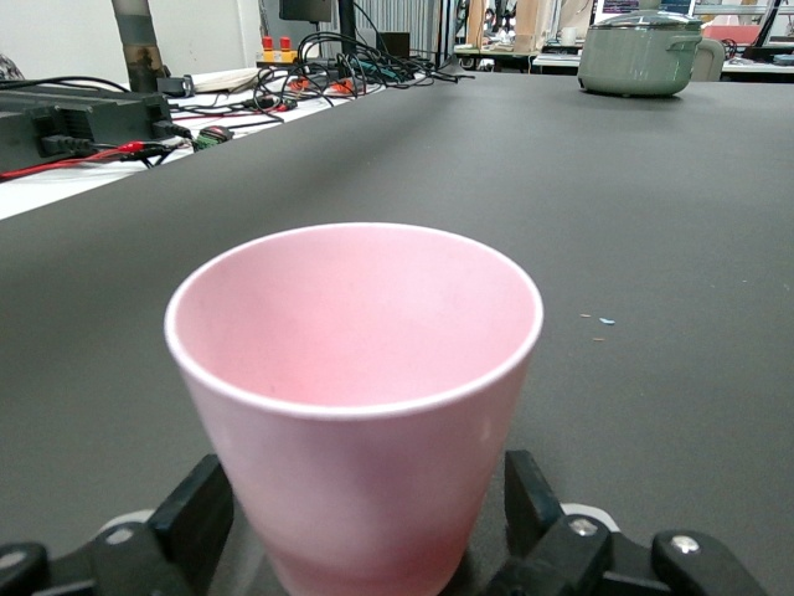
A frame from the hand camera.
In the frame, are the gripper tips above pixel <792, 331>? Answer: No
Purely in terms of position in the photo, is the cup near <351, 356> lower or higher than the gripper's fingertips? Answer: Higher
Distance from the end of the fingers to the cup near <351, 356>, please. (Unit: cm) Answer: Roughly 5.0 centimeters
